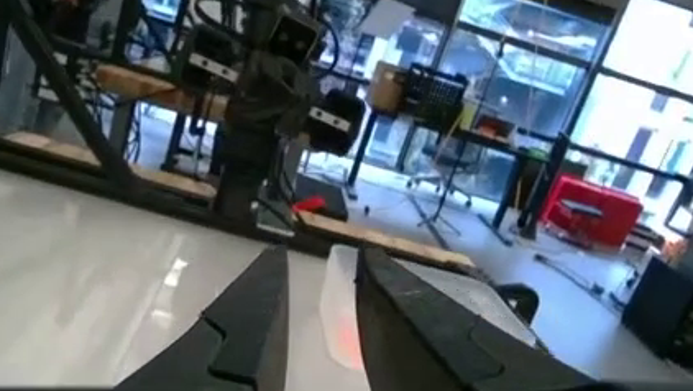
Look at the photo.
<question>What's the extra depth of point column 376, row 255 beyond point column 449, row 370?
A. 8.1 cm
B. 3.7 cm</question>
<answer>B. 3.7 cm</answer>
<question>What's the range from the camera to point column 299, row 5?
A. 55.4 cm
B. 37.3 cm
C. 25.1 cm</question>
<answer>A. 55.4 cm</answer>
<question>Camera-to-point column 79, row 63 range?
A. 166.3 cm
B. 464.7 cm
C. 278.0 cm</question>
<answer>A. 166.3 cm</answer>
